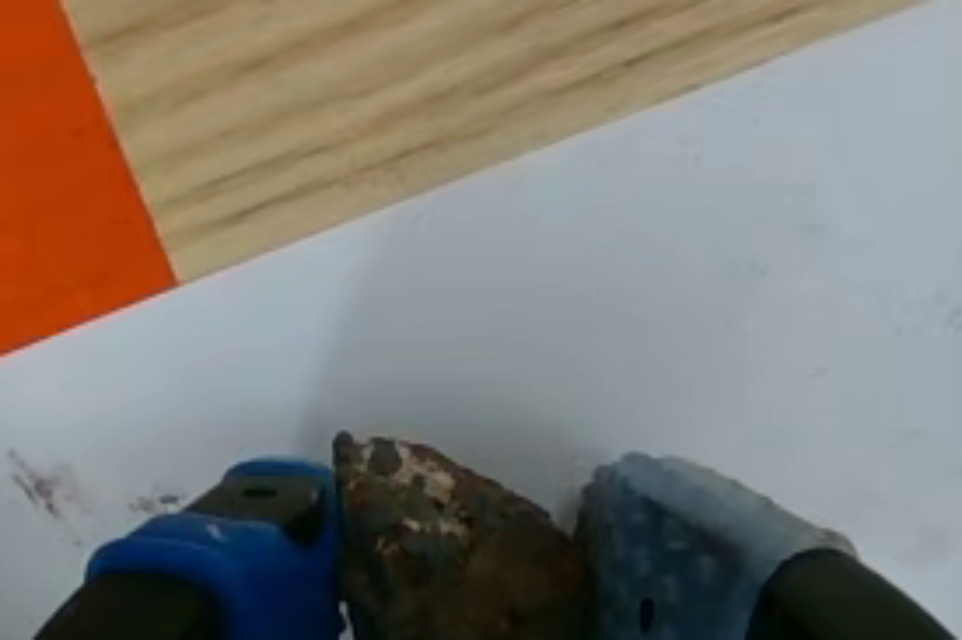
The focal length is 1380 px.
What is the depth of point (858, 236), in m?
0.110
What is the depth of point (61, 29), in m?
0.108
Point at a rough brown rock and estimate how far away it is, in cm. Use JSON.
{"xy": [460, 575], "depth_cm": 12.3}
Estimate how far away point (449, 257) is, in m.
0.112
